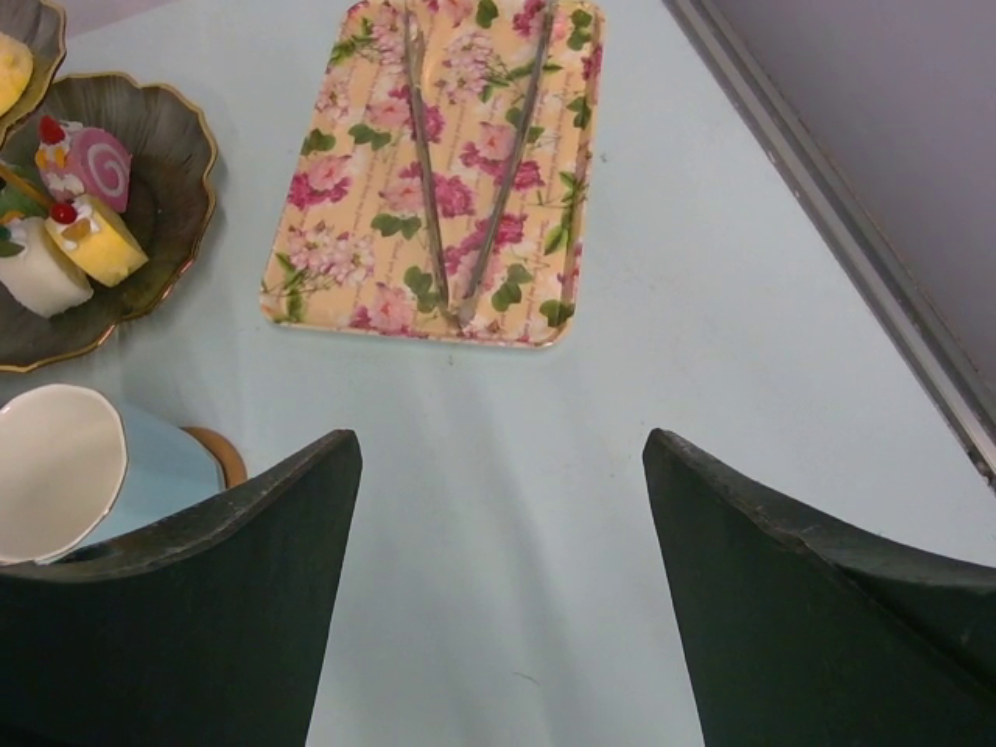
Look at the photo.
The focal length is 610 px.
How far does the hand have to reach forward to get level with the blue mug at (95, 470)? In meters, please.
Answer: 0.071
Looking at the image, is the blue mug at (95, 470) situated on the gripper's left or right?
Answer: left
